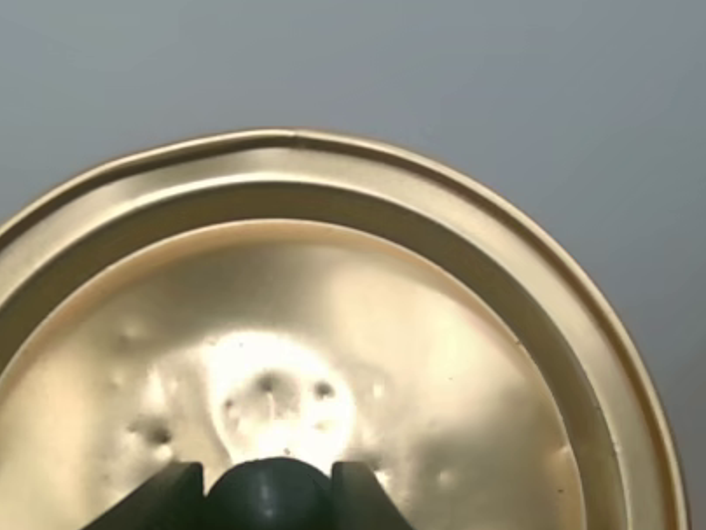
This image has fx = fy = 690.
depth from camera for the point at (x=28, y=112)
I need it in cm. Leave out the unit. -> 25.6
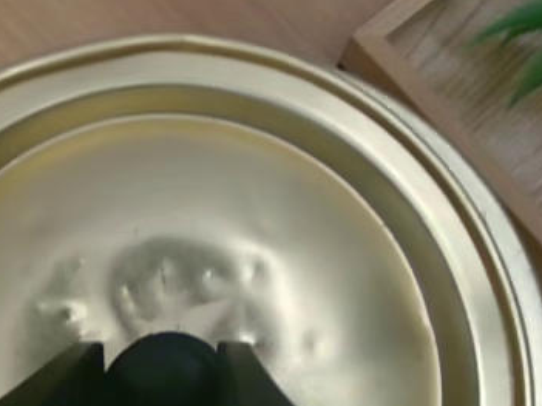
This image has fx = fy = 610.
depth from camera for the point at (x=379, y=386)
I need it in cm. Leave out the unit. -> 14.7
